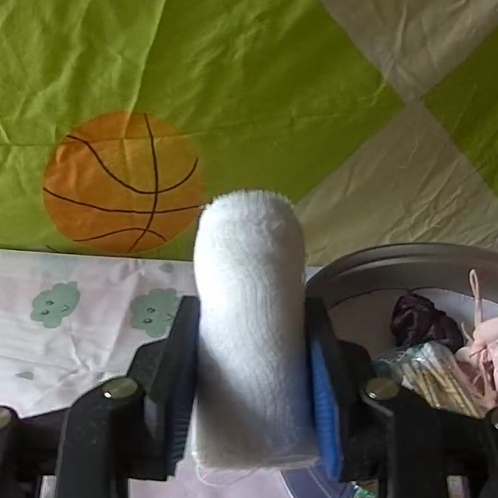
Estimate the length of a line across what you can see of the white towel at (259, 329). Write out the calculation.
Physical size ≈ 2.7 cm
Opposite edges: (199, 331), (304, 328)
Apparent size = √((304 − 199)² + (331 − 328)²) = 105 px
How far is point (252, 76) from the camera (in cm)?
31.4
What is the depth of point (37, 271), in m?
0.376
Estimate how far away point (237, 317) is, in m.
0.102
